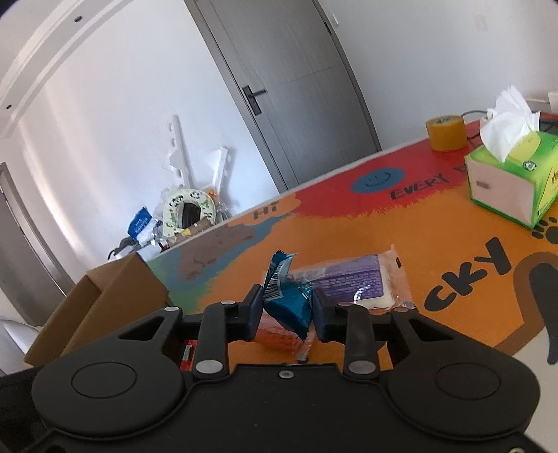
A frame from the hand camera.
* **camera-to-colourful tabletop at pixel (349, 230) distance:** 0.32m
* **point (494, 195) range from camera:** 0.21m
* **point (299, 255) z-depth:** 0.33m
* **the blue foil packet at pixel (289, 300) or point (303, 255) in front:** the blue foil packet at pixel (289, 300)
